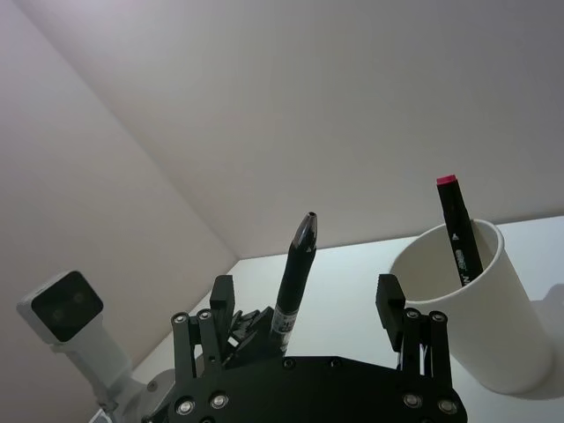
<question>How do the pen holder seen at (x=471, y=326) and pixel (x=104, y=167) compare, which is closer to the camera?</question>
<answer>the pen holder seen at (x=471, y=326)</answer>
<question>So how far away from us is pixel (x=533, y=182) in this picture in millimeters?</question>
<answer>369 millimeters</answer>
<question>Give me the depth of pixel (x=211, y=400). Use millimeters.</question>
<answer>112 millimeters</answer>
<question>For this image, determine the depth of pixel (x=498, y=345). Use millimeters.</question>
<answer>232 millimeters</answer>
